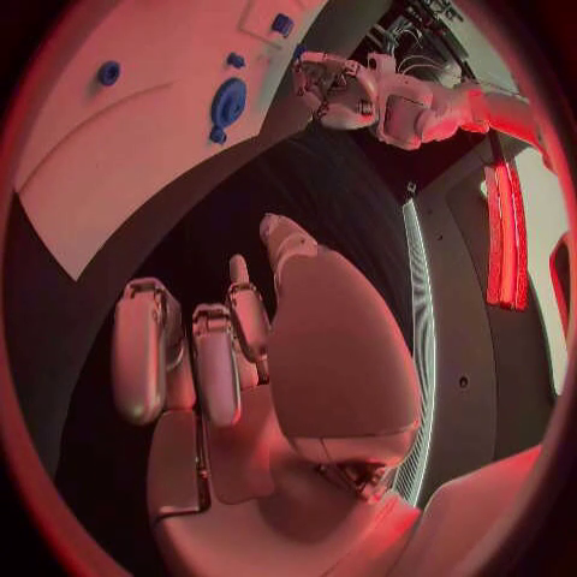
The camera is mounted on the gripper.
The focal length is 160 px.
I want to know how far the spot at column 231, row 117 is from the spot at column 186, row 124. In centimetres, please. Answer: Roughly 6.4 cm.
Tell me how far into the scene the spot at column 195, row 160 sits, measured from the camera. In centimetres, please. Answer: About 18.9 cm.
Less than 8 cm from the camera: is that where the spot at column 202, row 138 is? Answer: no
